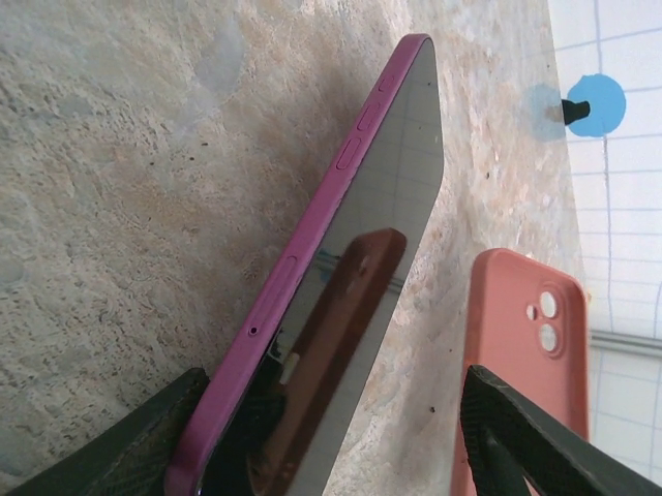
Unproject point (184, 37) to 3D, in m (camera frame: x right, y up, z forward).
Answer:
(-0.033, 0.048, 0.090)

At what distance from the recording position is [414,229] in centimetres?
16.1

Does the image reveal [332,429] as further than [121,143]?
Yes

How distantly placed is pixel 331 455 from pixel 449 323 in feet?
0.371

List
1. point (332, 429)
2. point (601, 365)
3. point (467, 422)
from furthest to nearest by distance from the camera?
point (601, 365)
point (332, 429)
point (467, 422)

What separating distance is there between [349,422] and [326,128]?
10.0 centimetres

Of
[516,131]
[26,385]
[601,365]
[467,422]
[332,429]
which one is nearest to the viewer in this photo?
[26,385]

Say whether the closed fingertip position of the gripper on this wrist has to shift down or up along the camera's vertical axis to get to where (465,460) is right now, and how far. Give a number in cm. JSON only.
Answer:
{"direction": "down", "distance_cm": 4.9}

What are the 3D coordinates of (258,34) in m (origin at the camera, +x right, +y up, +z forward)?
(-0.019, 0.057, 0.107)

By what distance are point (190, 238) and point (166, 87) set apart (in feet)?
0.110

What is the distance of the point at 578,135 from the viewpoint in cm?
49.2

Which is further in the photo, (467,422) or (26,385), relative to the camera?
(467,422)

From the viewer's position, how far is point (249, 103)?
0.106 metres

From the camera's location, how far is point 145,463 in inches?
2.57

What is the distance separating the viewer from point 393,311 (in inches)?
6.33

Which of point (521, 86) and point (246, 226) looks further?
point (521, 86)

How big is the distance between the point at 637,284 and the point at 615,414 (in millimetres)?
303

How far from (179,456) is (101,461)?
1.6 cm

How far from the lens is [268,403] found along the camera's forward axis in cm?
8.5

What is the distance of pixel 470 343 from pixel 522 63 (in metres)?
0.246

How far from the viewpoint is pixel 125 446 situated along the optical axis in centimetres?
6.1

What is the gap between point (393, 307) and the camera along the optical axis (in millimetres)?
159

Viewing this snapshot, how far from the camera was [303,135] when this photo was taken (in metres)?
0.123

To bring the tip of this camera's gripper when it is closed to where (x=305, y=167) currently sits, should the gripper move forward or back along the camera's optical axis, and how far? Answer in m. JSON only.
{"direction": "forward", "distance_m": 0.028}

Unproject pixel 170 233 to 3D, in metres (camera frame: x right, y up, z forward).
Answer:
(-0.036, 0.004, 0.090)

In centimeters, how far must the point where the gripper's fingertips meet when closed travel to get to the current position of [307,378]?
0.8

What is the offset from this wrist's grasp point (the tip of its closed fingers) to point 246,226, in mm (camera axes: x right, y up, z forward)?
(-23, 39, 12)
